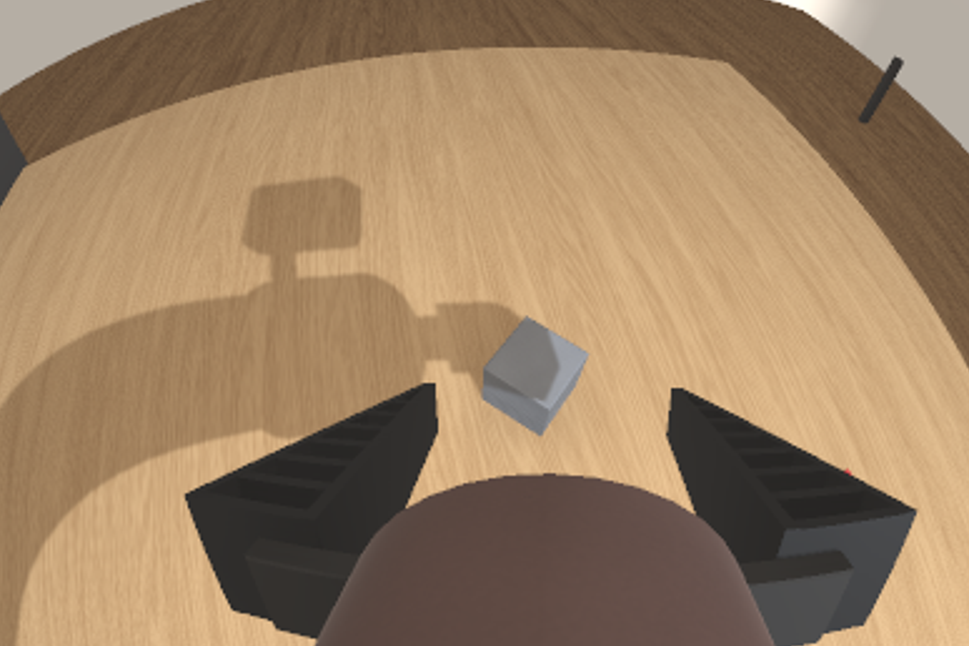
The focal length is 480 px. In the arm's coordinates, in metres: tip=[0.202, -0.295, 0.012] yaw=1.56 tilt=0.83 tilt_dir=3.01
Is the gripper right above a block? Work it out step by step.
Block: at (532, 374)
Going straight down, the gripper lands at: (523, 491)
Gap right in the picture ~ -0.001 m
Gap up in the picture ~ 0.047 m
Picture right, in the arm's axes = (cos(yaw), sin(yaw)) = (cos(1.56), sin(1.56)) = (0.011, 1.000)
Picture up, in the arm's axes = (-sin(yaw), cos(yaw)) = (-1.000, 0.011)
Move = gap right * picture right + gap up * picture up = -0.001 * (0.011, 1.000) + 0.047 * (-1.000, 0.011) = (-0.047, 0.000) m
Target = tip + move = (0.202, -0.295) + (-0.047, 0.000) = (0.155, -0.295) m
Distance to move = sqrt((-0.047)**2 + 0.000**2) = 0.047 m
Lined up (within 0.02 m)? 0.047 >= 0.02, so no
